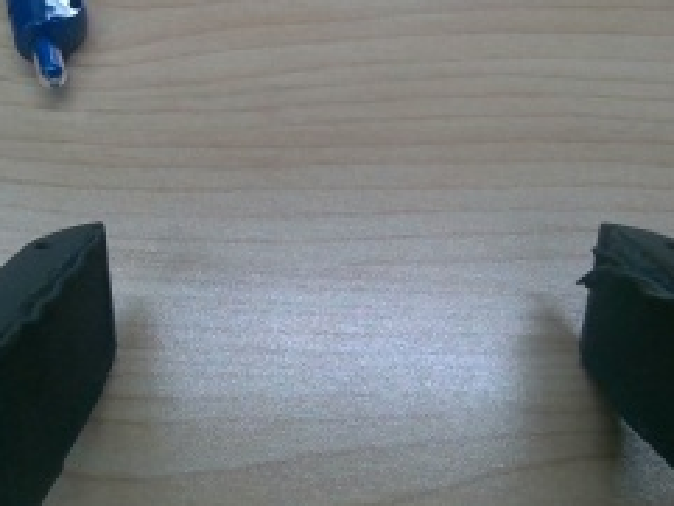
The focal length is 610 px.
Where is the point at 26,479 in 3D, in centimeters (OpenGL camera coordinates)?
(-3.4, -2.5, -6.5)

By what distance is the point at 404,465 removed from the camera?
0.322 feet

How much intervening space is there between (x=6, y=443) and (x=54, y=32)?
0.316 ft

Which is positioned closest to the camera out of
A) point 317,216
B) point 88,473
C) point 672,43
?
point 88,473

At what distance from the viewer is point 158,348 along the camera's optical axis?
4.07 inches

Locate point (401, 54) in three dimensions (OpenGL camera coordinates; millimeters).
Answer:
(14, 45, -136)

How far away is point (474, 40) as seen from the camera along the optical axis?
13.8cm

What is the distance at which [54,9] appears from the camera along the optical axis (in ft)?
0.408

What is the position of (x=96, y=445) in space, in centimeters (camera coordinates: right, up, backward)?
(-3.8, -3.1, -9.6)

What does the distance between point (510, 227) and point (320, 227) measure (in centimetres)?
3.6

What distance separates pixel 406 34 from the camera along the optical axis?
0.138 metres

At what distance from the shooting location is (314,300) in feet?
0.358

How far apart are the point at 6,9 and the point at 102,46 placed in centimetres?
2.7

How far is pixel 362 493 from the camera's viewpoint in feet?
0.315

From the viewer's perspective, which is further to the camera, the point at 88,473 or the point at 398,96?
the point at 398,96

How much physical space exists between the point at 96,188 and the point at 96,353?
0.143 feet

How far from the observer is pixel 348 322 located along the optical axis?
108 millimetres

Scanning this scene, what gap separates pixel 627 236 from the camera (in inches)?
3.39

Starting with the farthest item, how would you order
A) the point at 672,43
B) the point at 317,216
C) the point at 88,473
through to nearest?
the point at 672,43 → the point at 317,216 → the point at 88,473

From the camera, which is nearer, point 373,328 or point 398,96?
point 373,328

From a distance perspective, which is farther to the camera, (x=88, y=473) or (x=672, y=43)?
(x=672, y=43)

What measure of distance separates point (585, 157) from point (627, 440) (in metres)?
0.055

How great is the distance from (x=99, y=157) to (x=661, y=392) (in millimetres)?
103
